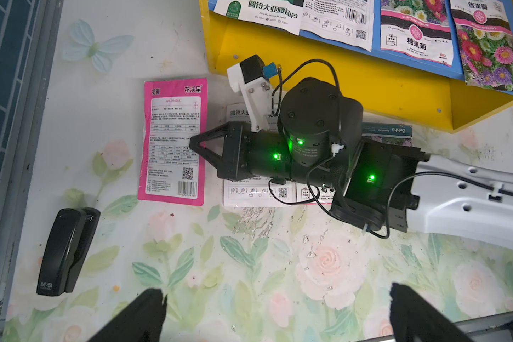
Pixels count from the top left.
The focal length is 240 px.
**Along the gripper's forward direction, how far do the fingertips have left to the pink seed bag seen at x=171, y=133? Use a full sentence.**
Along the tool axis, the pink seed bag sits beyond the tool tip by 0.294 metres.

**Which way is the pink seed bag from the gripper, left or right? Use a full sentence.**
The lateral correction needed for the pink seed bag is to the left.

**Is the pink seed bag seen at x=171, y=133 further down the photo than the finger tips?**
No.

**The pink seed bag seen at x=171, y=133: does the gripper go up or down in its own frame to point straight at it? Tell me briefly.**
Move down.

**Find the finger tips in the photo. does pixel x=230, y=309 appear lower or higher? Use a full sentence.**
Pixel x=230, y=309 is lower in the photo.

